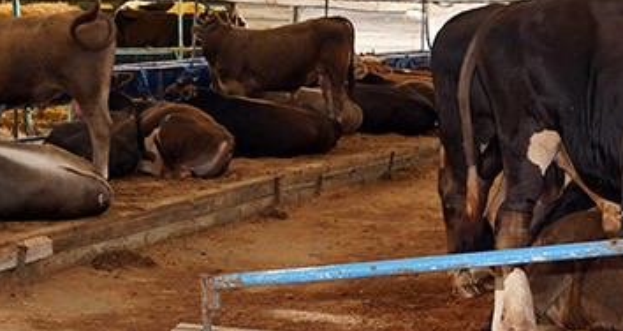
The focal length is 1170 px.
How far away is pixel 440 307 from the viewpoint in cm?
735

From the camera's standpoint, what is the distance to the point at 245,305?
7484mm

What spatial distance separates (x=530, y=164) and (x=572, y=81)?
1.68 ft

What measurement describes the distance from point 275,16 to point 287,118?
28.4 feet

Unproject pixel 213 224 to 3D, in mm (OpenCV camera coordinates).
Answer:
(-850, 515, 10326)

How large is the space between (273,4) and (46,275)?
11102 mm

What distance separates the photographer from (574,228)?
6.51 metres

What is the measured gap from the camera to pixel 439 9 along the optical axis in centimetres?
2536

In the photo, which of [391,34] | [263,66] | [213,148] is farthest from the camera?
[391,34]

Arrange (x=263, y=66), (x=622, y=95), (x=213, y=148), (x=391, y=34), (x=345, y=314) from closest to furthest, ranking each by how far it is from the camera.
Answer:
(x=622, y=95) < (x=345, y=314) < (x=213, y=148) < (x=263, y=66) < (x=391, y=34)

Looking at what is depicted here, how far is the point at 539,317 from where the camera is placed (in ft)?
20.7

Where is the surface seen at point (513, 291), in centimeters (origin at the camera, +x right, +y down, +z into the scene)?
(102, 64, 592)

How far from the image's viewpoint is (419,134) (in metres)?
16.0

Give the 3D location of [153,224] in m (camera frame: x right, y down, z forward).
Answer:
(-1.26, 0.47, 9.53)

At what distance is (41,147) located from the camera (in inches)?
382

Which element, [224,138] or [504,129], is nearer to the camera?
[504,129]

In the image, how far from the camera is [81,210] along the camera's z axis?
29.3 ft

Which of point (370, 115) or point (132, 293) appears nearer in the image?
point (132, 293)

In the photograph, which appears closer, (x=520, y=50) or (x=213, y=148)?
(x=520, y=50)

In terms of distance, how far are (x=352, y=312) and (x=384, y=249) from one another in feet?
7.55

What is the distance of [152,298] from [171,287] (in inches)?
12.7

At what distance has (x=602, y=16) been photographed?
232 inches

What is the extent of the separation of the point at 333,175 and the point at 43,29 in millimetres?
3570
